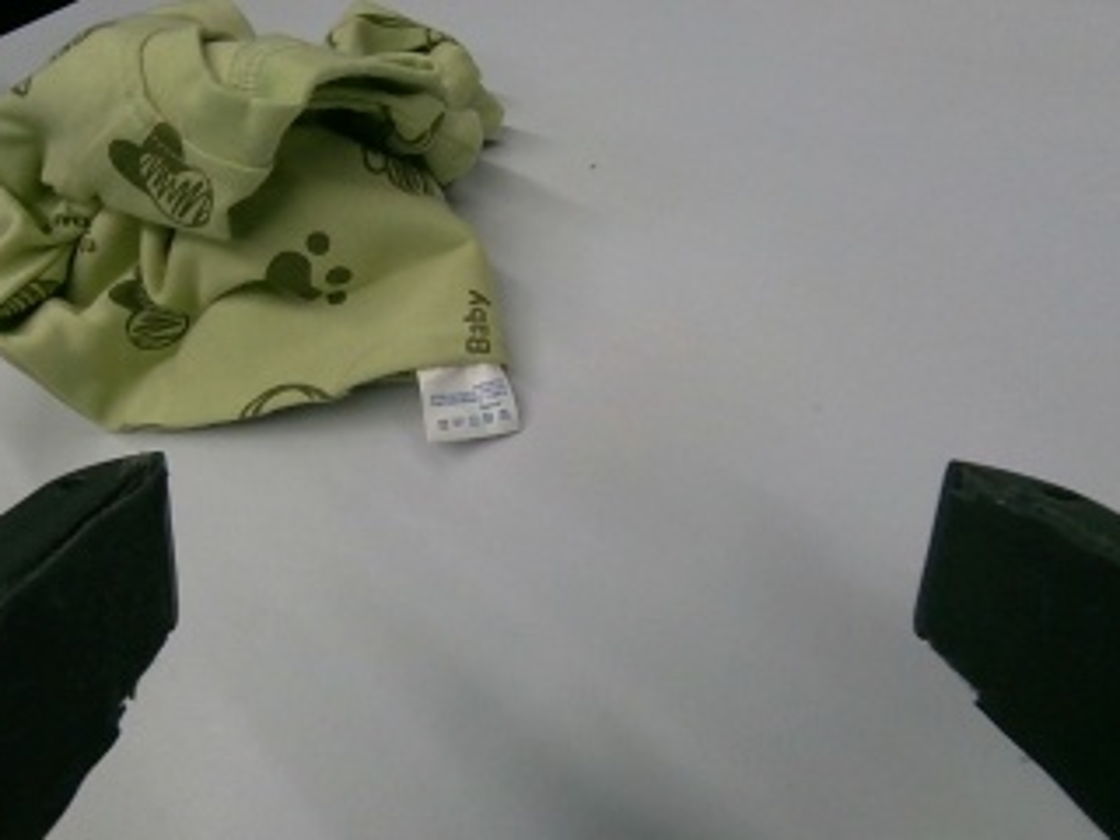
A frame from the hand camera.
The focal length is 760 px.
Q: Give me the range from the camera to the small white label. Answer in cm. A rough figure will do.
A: 20
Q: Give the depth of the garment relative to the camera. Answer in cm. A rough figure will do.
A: 21
